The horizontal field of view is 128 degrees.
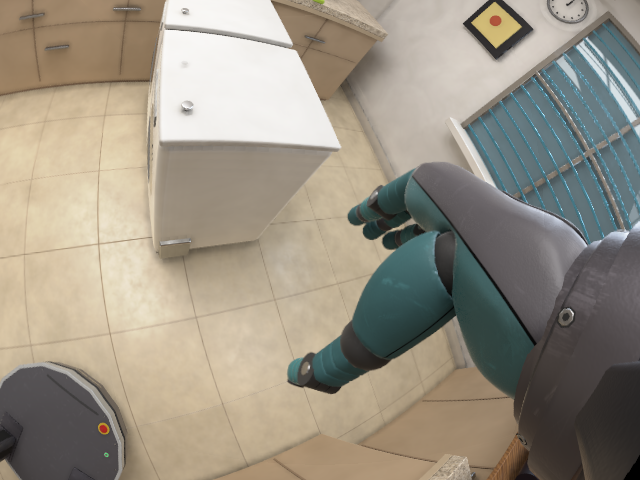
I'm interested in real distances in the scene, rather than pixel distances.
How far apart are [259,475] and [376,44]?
3.441m

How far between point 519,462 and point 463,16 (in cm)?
277.1

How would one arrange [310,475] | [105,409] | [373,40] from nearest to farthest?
[105,409]
[310,475]
[373,40]

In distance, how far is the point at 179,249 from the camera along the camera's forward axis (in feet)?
4.163

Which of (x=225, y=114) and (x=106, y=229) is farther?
(x=106, y=229)

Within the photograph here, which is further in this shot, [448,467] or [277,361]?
[277,361]

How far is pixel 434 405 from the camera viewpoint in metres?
1.573

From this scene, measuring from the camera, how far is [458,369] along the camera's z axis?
2.039 meters

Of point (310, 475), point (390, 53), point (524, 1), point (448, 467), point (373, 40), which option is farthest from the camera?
point (390, 53)

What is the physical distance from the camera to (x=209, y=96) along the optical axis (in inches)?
29.48

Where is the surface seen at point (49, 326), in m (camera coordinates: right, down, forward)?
(-1.259, 0.403, 0.862)

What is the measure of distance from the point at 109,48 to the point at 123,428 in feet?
7.017

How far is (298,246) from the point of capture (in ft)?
5.800

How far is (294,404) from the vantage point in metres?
1.356

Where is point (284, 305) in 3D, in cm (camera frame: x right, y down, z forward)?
(-19.9, 36.7, 156.6)

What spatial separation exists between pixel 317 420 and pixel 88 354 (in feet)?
4.045

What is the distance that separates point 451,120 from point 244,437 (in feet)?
7.663

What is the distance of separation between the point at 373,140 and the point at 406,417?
2.358 m

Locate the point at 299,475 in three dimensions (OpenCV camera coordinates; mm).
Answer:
(-85, 979, 905)

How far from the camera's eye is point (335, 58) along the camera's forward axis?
2053 millimetres

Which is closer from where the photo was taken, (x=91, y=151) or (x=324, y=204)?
(x=91, y=151)

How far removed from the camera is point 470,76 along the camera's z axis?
171.5cm

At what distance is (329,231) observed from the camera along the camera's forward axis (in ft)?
6.376
